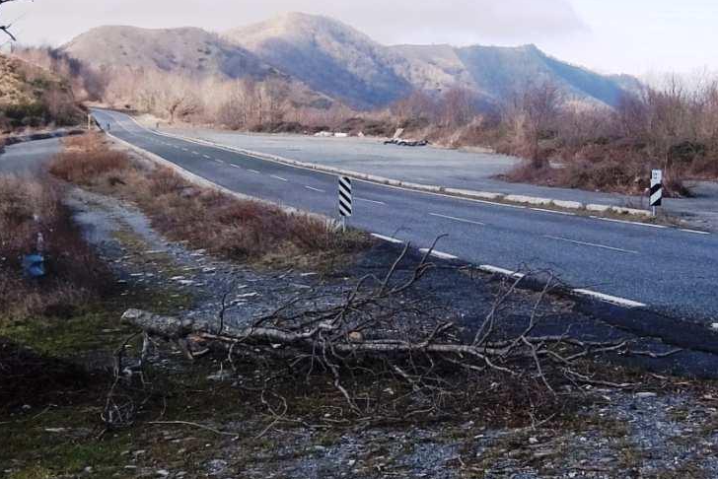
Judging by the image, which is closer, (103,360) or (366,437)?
(366,437)

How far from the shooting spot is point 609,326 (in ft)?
25.4

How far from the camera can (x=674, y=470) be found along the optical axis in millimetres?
4447

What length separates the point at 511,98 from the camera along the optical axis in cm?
4819

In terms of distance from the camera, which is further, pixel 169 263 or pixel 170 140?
pixel 170 140

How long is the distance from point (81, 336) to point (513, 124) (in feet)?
120

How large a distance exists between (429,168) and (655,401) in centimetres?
2643

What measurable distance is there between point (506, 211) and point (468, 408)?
13.3m

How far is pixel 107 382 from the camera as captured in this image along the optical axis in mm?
6675

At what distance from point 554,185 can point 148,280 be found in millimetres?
16053

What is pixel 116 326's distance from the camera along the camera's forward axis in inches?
346

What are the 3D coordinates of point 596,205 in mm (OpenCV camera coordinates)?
(5447, -783, 18813)

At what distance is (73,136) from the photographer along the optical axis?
1942 inches

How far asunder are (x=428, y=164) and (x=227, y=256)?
2185cm

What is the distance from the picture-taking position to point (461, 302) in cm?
907

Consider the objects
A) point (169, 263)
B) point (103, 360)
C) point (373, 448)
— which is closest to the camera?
point (373, 448)

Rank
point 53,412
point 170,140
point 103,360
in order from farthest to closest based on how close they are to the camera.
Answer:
point 170,140 → point 103,360 → point 53,412

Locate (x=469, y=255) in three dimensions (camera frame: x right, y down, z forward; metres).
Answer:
(1.66, 0.24, 12.29)

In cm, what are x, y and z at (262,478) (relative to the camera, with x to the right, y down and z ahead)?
(-55, 136, 469)

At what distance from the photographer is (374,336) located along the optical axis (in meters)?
6.97

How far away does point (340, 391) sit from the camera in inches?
242

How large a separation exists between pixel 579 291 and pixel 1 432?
627 cm

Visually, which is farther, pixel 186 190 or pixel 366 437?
pixel 186 190
